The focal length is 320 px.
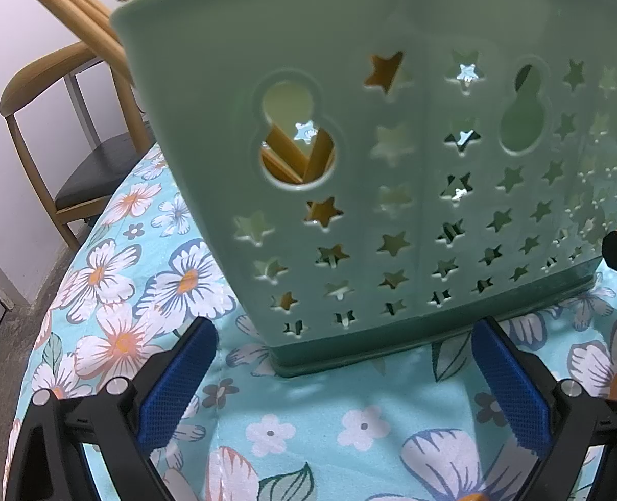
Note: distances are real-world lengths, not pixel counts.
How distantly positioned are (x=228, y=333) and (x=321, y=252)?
9.4cm

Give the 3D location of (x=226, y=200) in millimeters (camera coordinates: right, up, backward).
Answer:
(-19, 11, -70)

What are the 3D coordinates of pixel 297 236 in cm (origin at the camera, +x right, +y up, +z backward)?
(-0.3, 0.3, -7.8)

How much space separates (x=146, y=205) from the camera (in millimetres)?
257

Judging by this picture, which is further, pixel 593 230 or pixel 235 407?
pixel 235 407

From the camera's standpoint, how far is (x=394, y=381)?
11.8 cm

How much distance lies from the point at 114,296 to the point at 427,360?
193 mm

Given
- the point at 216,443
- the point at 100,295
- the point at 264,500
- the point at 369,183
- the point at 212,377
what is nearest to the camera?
the point at 369,183

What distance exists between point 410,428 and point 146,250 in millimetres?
205

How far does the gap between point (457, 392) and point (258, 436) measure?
0.082m

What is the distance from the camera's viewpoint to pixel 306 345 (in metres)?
0.117

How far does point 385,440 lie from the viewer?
100 mm

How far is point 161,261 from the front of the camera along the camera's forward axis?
0.666 feet

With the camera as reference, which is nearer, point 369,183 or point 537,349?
point 369,183

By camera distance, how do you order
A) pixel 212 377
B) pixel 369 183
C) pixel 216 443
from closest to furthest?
pixel 369 183 → pixel 216 443 → pixel 212 377

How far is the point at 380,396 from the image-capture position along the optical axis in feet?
0.376

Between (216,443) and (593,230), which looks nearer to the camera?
(593,230)

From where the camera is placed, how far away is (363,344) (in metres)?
0.122

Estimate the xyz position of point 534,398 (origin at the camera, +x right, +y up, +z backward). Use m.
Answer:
(0.058, -0.041, -0.061)

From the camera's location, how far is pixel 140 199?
0.880 feet

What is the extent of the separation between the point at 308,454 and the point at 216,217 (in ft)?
0.306

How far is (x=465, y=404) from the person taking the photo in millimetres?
102

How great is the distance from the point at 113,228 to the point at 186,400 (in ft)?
0.681
